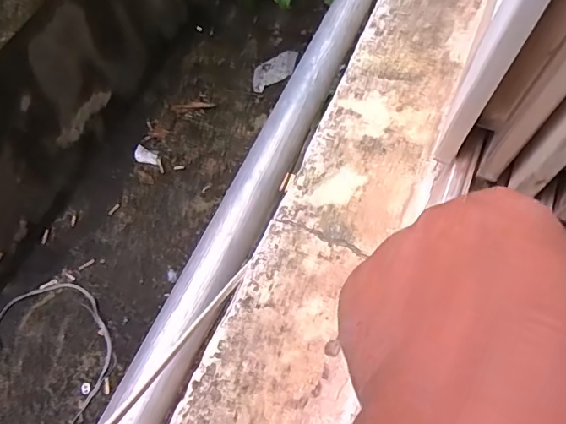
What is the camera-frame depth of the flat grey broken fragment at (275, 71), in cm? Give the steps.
Edge pixels: (252, 82), (298, 55)
Real size across the view: about 18.9 cm
Size in pixels = sqrt((298 - 252)^2 + (82 - 55)^2) = 53 px
Focal length: about 470 px
Distance from the camera = focal length * real size / size in pixels = 470 * 18.9 / 53 = 167.6 cm
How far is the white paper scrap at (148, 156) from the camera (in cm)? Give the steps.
Edge pixels: (134, 151), (158, 164)
Real size across the view: about 8.5 cm
Size in pixels = sqrt((158 - 134)^2 + (164 - 151)^2) = 27 px
Distance from the camera = focal length * real size / size in pixels = 470 * 8.5 / 27 = 148.0 cm
